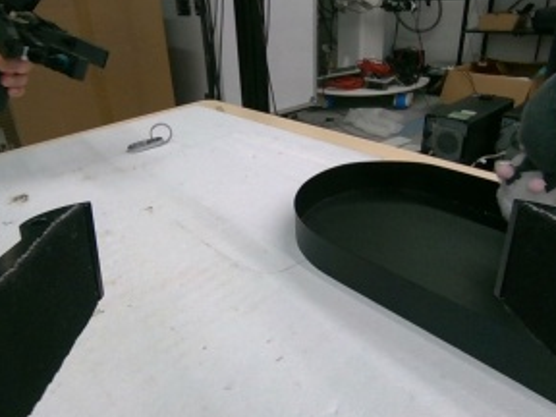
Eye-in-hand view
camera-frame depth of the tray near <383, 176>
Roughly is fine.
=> 40 cm
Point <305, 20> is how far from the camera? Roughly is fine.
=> 254 cm
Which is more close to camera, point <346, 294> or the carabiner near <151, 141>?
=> point <346, 294>
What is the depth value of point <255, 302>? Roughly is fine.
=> 28 cm
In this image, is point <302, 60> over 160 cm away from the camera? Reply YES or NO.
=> YES
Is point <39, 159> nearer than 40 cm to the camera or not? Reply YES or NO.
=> NO
